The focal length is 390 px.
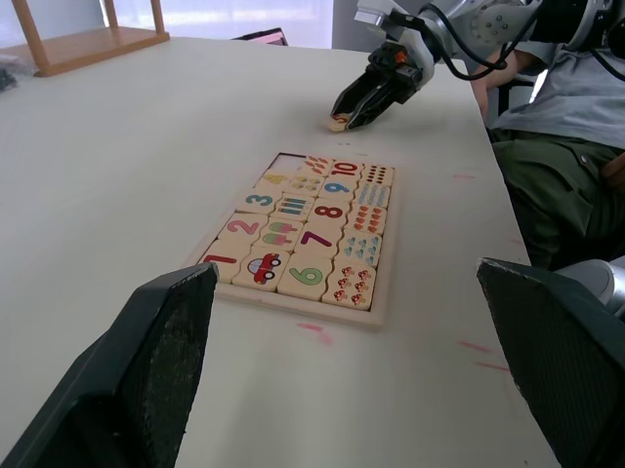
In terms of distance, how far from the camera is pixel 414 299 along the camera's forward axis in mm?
229

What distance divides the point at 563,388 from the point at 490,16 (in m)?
0.43

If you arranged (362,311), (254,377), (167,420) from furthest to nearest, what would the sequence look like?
(362,311), (254,377), (167,420)

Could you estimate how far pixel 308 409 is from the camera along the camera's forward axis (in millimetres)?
171

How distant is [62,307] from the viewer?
21.0 centimetres

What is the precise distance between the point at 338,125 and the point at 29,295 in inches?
12.92

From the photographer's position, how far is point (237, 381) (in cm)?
18.1

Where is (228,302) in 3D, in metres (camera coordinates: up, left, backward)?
(-0.039, 0.048, -0.219)

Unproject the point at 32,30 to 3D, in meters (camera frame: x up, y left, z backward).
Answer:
(0.293, 0.402, -0.544)

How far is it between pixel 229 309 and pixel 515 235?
0.22 metres

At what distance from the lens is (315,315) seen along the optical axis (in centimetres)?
21.5

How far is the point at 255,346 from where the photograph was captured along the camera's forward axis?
197mm

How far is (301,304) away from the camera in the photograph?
220 mm

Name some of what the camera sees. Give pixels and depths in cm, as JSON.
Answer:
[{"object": "seated person", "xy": [558, 106], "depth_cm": 89.7}]

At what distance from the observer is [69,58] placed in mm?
599

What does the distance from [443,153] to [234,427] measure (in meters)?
0.34

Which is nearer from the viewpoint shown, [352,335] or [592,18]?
[352,335]

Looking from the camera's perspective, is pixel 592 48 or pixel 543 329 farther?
pixel 592 48
